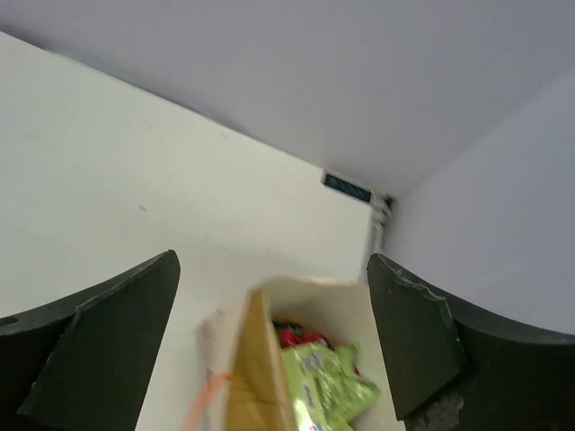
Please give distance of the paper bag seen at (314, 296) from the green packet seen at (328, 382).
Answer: 3.8 inches.
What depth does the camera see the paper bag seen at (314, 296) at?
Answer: 14.5 inches.
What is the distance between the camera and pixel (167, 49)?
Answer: 22.1 inches.
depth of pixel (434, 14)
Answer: 16.3 inches.
